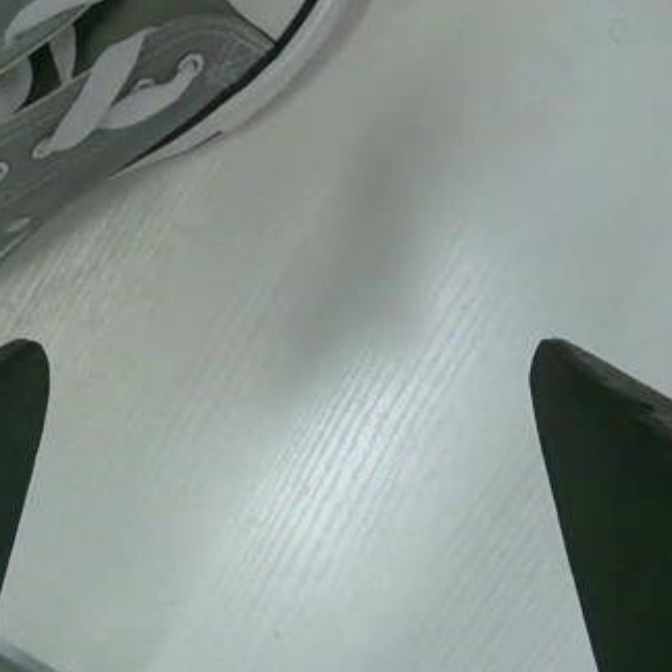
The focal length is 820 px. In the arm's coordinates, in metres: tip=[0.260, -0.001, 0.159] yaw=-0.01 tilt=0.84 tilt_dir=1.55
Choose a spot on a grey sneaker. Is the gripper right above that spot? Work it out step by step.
Grey sneaker: pixel (171, 5)
Spot straight below the gripper: (288, 295)
Gap right in the picture ≈ -0.035 m
Gap up in the picture ≈ 0.091 m
Picture right, in the arm's axes = (cos(yaw), sin(yaw)) = (cos(-0.01), sin(-0.01)) = (1.000, -0.010)
Picture up, in the arm's axes = (-sin(yaw), cos(yaw)) = (0.010, 1.000)
Move = gap right × picture right + gap up × picture up = -0.035 × (1.000, -0.010) + 0.091 × (0.010, 1.000) = (-0.034, 0.091) m
Goal = tip + move = (0.260, -0.001) + (-0.034, 0.091) = (0.226, 0.090) m
Length of the move = √((-0.034)² + 0.091²) = 0.097 m
Lined up (within 0.02 m)? 0.097 ≥ 0.02, so no
